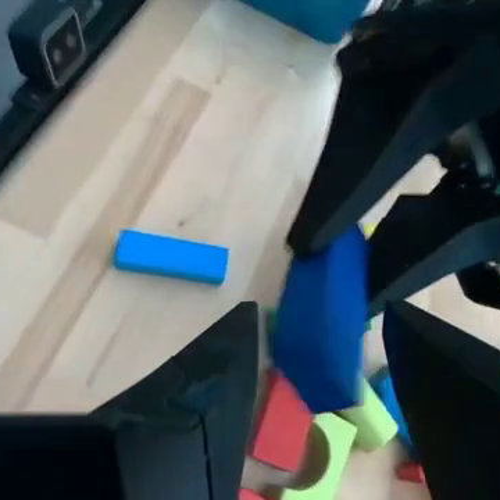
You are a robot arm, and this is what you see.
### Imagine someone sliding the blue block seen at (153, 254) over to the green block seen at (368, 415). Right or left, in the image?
Right.

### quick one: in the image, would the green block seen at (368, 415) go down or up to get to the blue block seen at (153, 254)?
Up.

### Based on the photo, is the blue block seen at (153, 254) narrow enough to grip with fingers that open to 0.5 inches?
No.

